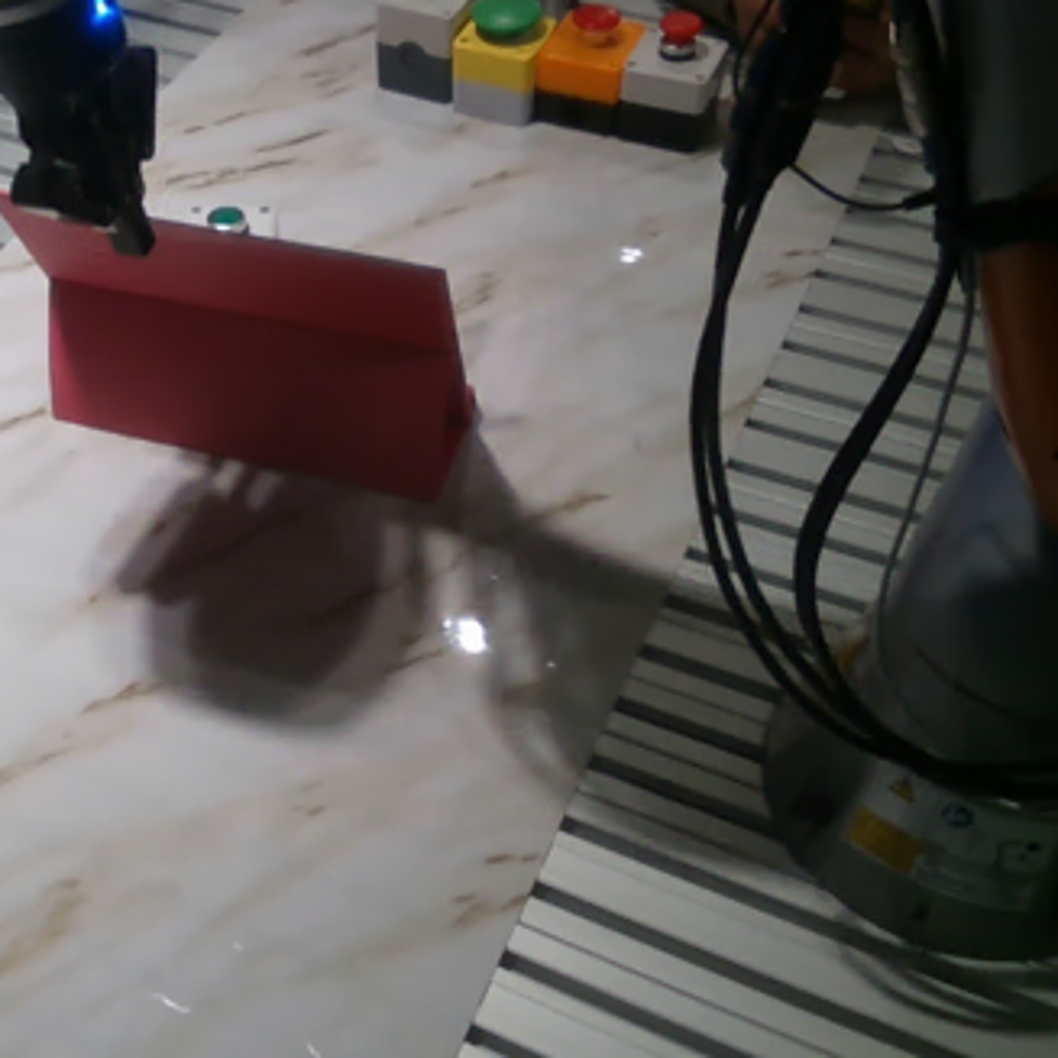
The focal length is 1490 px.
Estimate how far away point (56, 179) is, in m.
0.76
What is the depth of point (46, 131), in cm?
74.3
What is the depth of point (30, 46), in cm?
70.8
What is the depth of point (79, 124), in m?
0.76
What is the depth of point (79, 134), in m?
0.76
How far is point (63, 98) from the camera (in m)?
0.74
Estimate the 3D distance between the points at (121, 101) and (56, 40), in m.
0.07
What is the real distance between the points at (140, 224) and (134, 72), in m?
0.08
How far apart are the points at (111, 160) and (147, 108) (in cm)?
5.0
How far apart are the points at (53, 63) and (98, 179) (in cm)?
8.5
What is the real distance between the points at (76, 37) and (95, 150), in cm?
7.2
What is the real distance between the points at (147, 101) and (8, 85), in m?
0.10
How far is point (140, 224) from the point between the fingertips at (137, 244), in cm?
1.3
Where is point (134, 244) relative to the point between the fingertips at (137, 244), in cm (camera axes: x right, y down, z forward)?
0.0, 0.3, -1.6
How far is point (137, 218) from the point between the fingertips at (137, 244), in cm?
1.7
